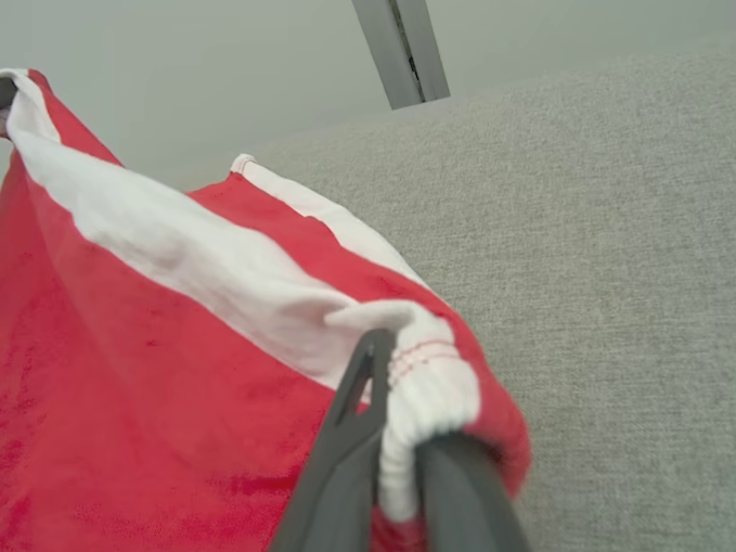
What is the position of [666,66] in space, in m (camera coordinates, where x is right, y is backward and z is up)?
(0.156, -0.278, 0.109)

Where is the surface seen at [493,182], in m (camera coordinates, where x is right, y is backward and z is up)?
(0.057, -0.241, 0.042)

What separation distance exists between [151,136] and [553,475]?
30.41 inches

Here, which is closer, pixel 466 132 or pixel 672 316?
pixel 672 316

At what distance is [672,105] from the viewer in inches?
9.52

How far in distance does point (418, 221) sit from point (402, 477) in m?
0.172

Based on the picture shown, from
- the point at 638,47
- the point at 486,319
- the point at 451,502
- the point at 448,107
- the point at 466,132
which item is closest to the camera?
the point at 451,502

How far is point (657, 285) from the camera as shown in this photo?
0.548ft

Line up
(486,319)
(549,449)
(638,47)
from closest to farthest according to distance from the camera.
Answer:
(549,449) → (486,319) → (638,47)

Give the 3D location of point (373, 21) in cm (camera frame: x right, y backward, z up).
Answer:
(0.7, -61.5, 28.8)

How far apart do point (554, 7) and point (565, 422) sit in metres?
0.546

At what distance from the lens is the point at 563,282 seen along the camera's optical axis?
18.2 centimetres

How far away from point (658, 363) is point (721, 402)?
0.73 inches

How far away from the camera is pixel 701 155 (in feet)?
0.676

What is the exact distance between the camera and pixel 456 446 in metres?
0.072

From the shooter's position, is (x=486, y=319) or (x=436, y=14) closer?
(x=486, y=319)

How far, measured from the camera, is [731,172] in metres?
0.194

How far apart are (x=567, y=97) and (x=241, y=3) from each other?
1.550ft

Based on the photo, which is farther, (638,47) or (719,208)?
(638,47)

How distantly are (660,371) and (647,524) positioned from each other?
1.72 inches

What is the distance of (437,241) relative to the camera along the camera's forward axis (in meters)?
0.221

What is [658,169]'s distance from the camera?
20.9 cm

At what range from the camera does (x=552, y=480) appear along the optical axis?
135 mm
